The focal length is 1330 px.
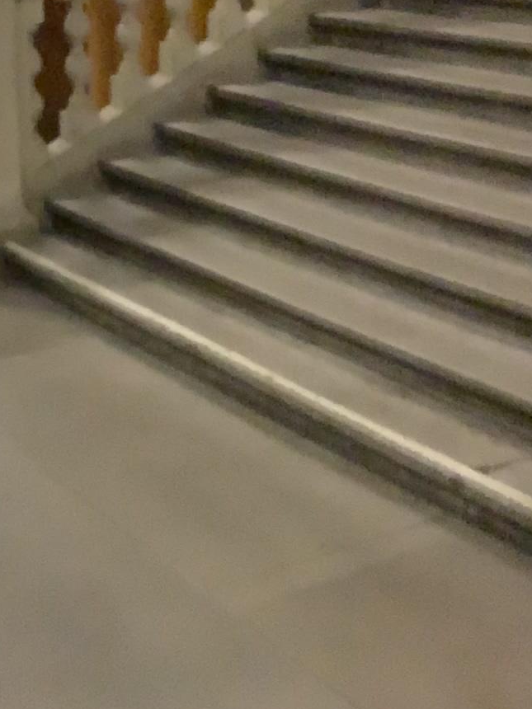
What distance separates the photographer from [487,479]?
3.68 metres

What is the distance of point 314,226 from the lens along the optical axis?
498 cm

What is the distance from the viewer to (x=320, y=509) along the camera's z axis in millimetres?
3746

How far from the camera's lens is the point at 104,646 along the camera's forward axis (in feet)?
9.97

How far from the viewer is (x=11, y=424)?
4.26 m

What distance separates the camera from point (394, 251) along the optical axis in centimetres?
472

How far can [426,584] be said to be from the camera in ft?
11.0

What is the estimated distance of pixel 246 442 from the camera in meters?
4.18
